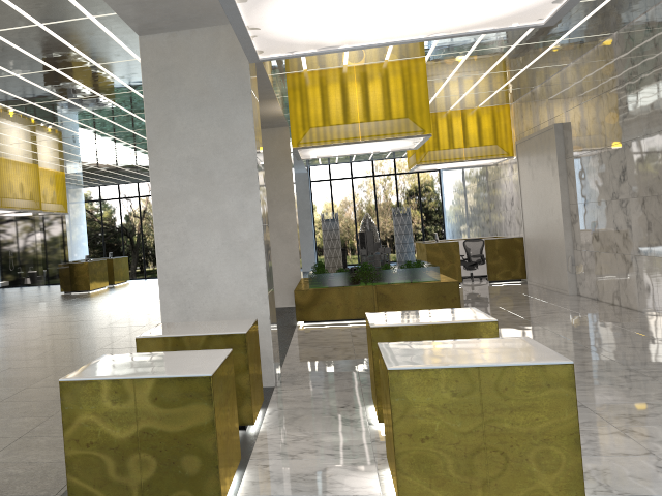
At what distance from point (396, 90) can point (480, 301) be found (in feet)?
23.4

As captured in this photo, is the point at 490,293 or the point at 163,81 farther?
the point at 490,293

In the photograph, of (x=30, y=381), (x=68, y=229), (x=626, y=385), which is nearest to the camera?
(x=626, y=385)

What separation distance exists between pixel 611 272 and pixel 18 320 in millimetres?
16803

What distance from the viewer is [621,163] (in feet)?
69.6

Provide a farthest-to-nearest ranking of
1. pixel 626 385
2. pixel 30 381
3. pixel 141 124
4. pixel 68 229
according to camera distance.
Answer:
1. pixel 68 229
2. pixel 141 124
3. pixel 30 381
4. pixel 626 385

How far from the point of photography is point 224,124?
13057 millimetres

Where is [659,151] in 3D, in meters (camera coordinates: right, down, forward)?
(5.98, -1.85, 18.91)

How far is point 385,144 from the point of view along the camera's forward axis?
22108 millimetres

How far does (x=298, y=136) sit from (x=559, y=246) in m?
9.03

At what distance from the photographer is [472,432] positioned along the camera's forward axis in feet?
23.2

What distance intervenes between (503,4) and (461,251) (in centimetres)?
2671

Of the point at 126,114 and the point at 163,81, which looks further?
the point at 126,114

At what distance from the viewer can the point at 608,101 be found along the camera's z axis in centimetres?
2166

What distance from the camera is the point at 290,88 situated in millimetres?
20902

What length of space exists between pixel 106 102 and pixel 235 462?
15678 millimetres

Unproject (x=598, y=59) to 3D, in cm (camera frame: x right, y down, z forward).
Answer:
(580, -427, 2209)

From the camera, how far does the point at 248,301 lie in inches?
516

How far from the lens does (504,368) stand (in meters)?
7.06

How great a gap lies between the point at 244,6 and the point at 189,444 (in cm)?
365

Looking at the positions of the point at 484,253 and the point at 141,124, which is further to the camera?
the point at 484,253

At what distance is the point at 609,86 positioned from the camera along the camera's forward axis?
21.5 metres

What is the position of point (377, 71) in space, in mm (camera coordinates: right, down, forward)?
(979, -3999, 20895)
